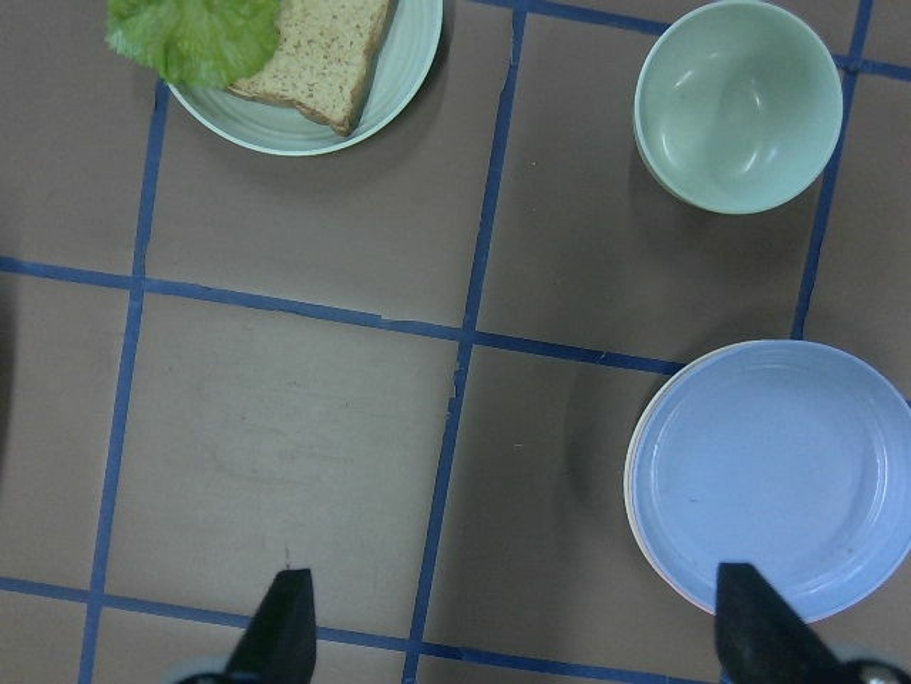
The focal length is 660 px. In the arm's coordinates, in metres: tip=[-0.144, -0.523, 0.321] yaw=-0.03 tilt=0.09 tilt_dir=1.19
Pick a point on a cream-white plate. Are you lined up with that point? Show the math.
Cream-white plate: at (266, 128)
Going straight down, the gripper lands at: (466, 410)
Offset right in the picture ≈ -0.137 m
Offset up in the picture ≈ 0.204 m
Picture right, in the arm's axes = (cos(yaw), sin(yaw)) = (cos(-0.03), sin(-0.03)) = (1.000, -0.030)
Picture up, in the arm's axes = (-sin(yaw), cos(yaw)) = (0.030, 1.000)
Move = offset right × picture right + offset up × picture up = -0.137 × (1.000, -0.030) + 0.204 × (0.030, 1.000) = (-0.131, 0.208) m
Target = tip + move = (-0.144, -0.523) + (-0.131, 0.208) = (-0.275, -0.315) m
Length of the move = √((-0.131)² + 0.208²) = 0.246 m
Lined up (within 0.02 m)? 0.246 ≥ 0.02, so no
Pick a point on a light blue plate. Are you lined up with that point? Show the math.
Light blue plate: at (770, 456)
Going straight down, the gripper lands at: (466, 410)
Offset right in the picture ≈ 0.225 m
Offset up in the picture ≈ -0.038 m
Picture right, in the arm's axes = (cos(yaw), sin(yaw)) = (cos(-0.03), sin(-0.03)) = (1.000, -0.030)
Picture up, in the arm's axes = (-sin(yaw), cos(yaw)) = (0.030, 1.000)
Move = offset right × picture right + offset up × picture up = 0.225 × (1.000, -0.030) + (-0.038) × (0.030, 1.000) = (0.224, -0.045) m
Target = tip + move = (-0.144, -0.523) + (0.224, -0.045) = (0.080, -0.568) m
Length of the move = √(0.224² + (-0.045)²) = 0.228 m
Lined up (within 0.02 m)? 0.228 ≥ 0.02, so no
